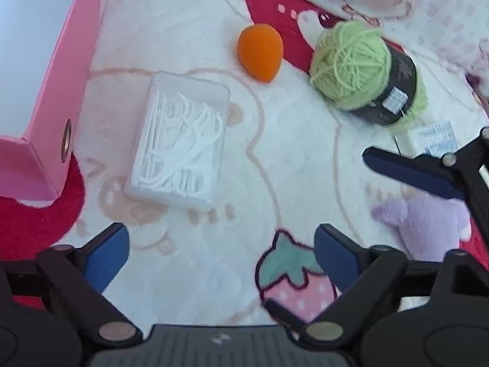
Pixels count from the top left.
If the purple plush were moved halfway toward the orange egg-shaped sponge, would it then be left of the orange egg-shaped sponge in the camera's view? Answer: no
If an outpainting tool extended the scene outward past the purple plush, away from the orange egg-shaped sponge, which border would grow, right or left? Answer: right
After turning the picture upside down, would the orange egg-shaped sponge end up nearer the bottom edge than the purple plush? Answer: yes
